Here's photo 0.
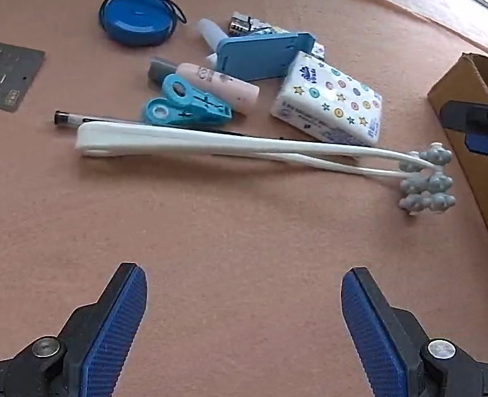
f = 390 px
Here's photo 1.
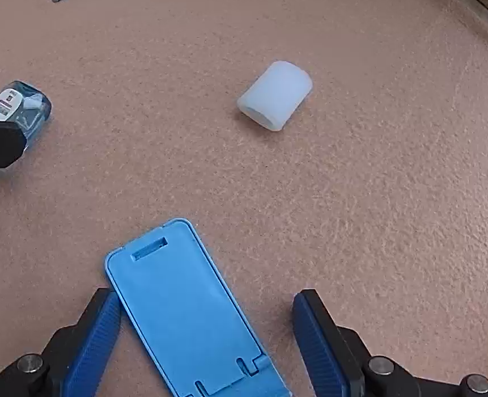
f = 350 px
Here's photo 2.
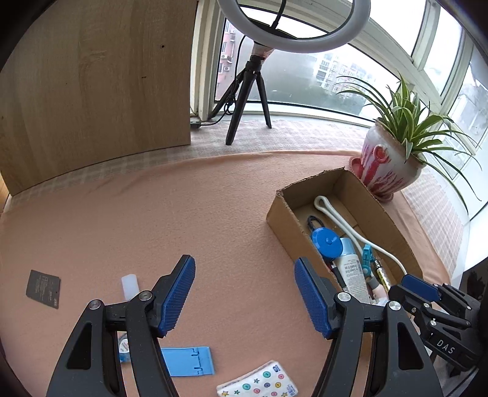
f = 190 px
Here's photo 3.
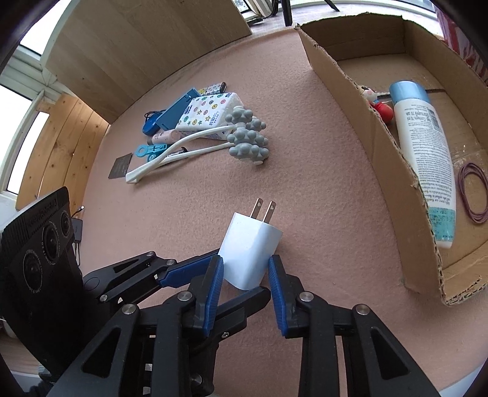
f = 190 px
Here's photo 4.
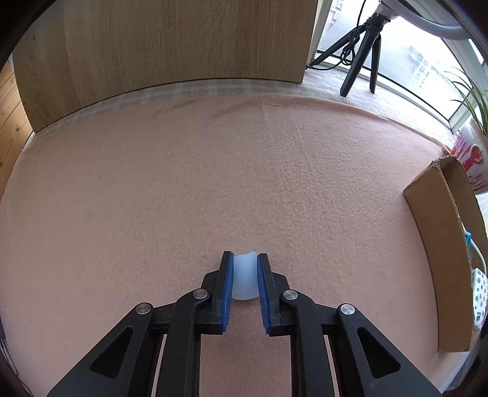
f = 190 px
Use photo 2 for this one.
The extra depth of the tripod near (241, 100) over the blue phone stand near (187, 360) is 7.1 in.
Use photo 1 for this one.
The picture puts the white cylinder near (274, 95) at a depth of 5.6 in.
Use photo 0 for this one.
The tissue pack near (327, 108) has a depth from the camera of 9.5 in.
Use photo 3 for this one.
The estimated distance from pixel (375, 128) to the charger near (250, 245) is 4.1 in.
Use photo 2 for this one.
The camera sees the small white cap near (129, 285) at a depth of 7.1 in.
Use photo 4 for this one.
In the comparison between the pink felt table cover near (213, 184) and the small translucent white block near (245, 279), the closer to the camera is the small translucent white block.
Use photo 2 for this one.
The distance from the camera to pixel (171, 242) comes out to 9.2 in.
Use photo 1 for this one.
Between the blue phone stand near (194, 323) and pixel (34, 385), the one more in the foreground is pixel (34, 385).
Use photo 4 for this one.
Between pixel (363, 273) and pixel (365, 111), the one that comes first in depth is pixel (363, 273).
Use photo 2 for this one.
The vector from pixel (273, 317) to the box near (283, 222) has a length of 4.8 in.
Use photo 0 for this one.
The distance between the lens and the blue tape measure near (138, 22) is 9.4 in.
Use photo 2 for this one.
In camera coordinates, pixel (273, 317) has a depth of 7.8 in.
